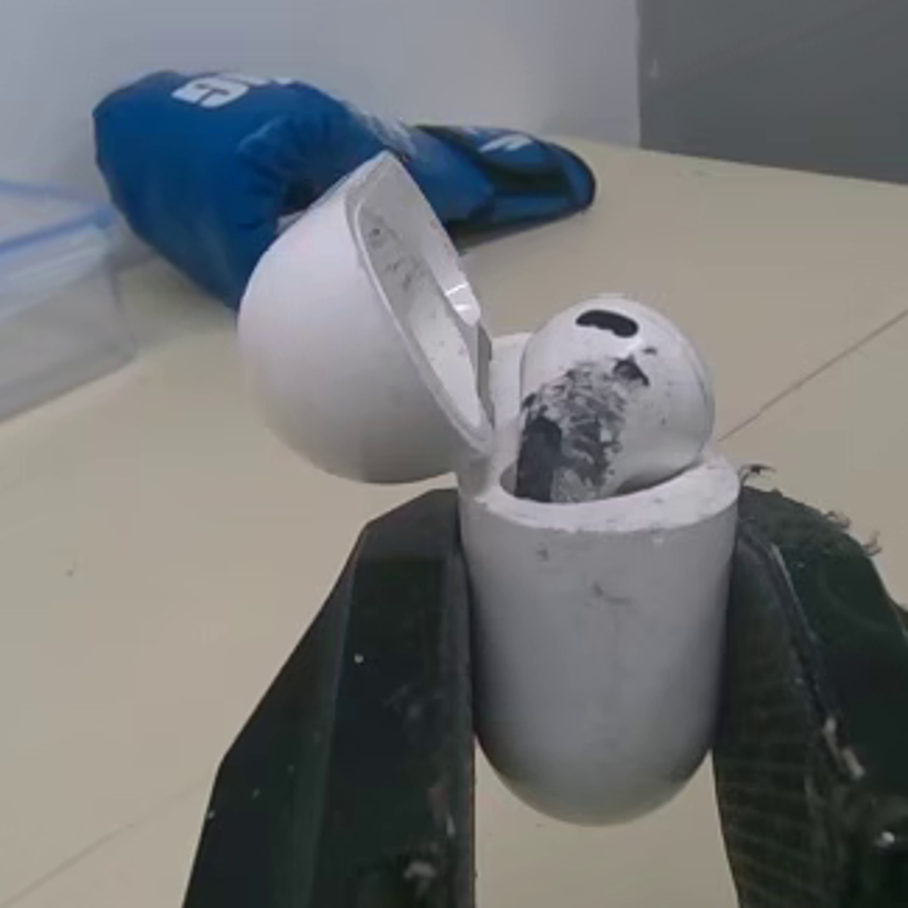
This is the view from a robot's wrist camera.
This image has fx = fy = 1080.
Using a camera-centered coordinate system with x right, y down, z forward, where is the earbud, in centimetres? [0.9, -0.2, 7.5]
